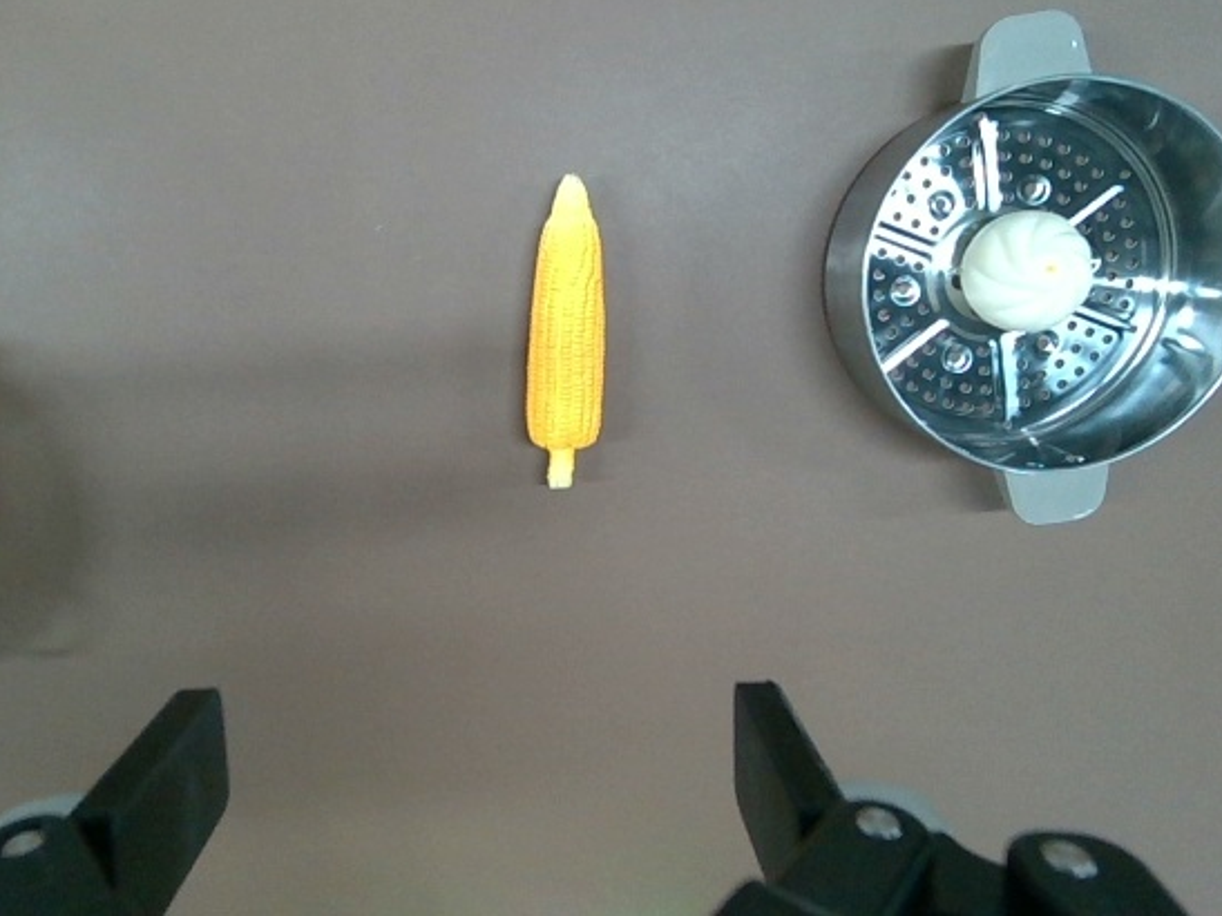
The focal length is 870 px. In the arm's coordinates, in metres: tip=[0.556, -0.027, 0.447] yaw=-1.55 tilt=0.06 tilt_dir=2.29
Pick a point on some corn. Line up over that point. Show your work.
Corn: at (561, 396)
Spot straight below the gripper: (546, 377)
Gap right in the image ~ 0.010 m
Gap up in the image ~ -0.012 m
Image right, in the arm's axes = (cos(yaw), sin(yaw)) = (cos(-1.55), sin(-1.55)) = (0.021, -1.000)
Image up, in the arm's axes = (-sin(yaw), cos(yaw)) = (1.000, 0.021)
Move = gap right * image right + gap up * image up = 0.010 * (0.021, -1.000) + (-0.012) * (1.000, 0.021) = (-0.012, -0.010) m
Goal = tip + move = (0.556, -0.027) + (-0.012, -0.010) = (0.544, -0.037) m
Length of the move = sqrt((-0.012)**2 + (-0.010)**2) = 0.016 m
Lined up before the move (within 0.02 m)? 0.016 < 0.02, so yes
